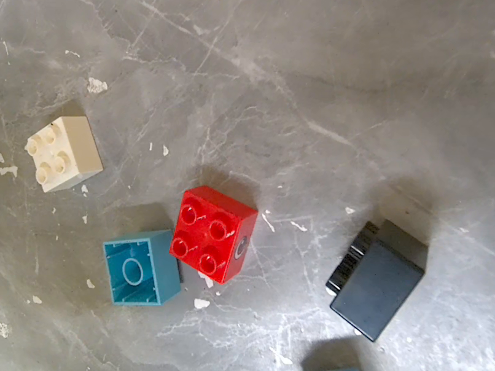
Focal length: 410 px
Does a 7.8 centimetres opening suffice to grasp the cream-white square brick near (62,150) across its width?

yes

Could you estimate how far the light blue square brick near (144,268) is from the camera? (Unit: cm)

approximately 21.1 centimetres

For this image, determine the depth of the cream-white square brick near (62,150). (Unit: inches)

approximately 9.1 inches

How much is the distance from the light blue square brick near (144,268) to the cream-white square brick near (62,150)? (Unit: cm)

approximately 7.8 centimetres

